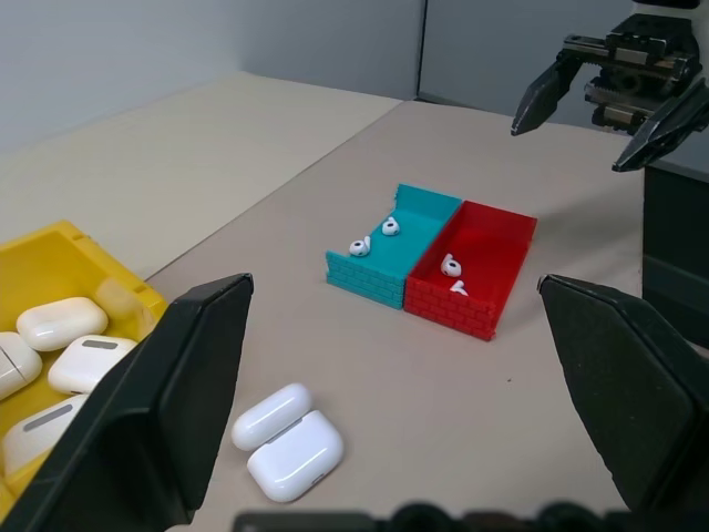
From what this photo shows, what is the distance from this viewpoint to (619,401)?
74mm

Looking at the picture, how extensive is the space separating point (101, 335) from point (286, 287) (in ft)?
0.459

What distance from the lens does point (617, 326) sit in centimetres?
7.4

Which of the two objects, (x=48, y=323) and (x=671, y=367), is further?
(x=48, y=323)

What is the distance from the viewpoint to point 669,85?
245mm

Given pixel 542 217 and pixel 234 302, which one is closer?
pixel 234 302

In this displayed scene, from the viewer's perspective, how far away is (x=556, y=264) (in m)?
0.386

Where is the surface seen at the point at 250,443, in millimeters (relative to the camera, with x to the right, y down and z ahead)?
(-56, 93, 233)

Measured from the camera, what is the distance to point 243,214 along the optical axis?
461 mm

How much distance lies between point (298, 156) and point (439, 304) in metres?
0.341

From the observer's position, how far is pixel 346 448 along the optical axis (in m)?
0.254

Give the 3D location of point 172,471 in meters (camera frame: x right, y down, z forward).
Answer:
(-0.027, 0.030, 0.064)

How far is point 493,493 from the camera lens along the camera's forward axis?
233mm

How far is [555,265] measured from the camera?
1.267 ft

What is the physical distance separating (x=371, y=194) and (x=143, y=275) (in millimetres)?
250

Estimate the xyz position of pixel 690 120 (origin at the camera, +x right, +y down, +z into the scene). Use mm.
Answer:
(178, -79, 229)

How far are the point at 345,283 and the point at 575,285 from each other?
0.271m

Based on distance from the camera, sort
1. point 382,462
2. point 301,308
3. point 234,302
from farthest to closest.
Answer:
1. point 301,308
2. point 382,462
3. point 234,302

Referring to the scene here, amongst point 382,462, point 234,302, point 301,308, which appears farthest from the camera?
point 301,308

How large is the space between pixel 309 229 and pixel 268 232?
41 millimetres

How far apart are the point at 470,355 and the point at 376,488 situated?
4.55 inches

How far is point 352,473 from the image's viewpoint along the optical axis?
242 millimetres

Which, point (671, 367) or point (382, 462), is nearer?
point (671, 367)
